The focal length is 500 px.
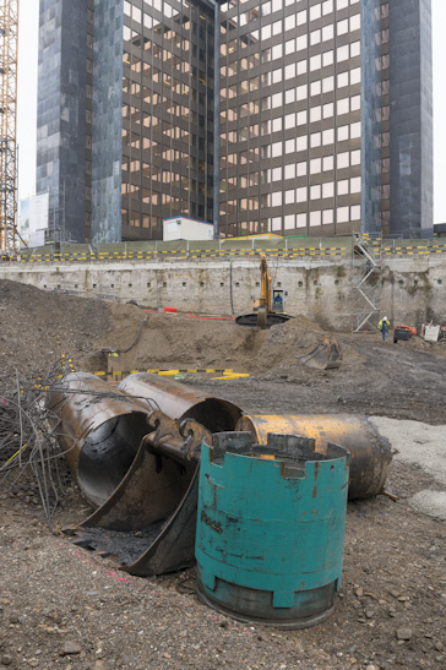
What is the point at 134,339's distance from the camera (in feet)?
73.9

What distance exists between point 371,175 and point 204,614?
2108 inches

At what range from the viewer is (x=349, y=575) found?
15.4 ft

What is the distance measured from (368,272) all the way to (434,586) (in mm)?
29603

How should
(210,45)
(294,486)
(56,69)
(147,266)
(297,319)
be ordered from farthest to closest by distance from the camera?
(210,45) → (56,69) → (147,266) → (297,319) → (294,486)

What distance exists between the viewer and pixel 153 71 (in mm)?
55913

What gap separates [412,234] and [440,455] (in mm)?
46507

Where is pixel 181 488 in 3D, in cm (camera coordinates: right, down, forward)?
(-48, 180, 588)

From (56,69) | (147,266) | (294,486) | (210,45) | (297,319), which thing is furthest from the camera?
(210,45)

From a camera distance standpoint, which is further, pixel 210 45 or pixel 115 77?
pixel 210 45

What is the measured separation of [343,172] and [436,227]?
1428 centimetres

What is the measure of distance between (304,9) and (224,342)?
158 ft

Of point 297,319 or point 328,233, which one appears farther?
point 328,233

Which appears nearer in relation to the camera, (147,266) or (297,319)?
(297,319)

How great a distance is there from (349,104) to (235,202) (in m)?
16.3

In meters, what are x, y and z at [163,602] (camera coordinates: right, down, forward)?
(-0.43, 1.94, 3.63)

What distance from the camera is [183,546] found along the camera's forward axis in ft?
15.2

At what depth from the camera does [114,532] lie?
5353 millimetres

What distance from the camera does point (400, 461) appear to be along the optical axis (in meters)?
8.31

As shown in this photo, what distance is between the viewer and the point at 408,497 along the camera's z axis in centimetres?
681

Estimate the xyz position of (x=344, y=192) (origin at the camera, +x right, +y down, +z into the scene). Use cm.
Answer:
(1233, -1438, 5090)

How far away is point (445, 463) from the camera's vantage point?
821 centimetres

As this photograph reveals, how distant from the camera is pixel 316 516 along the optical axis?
366 centimetres
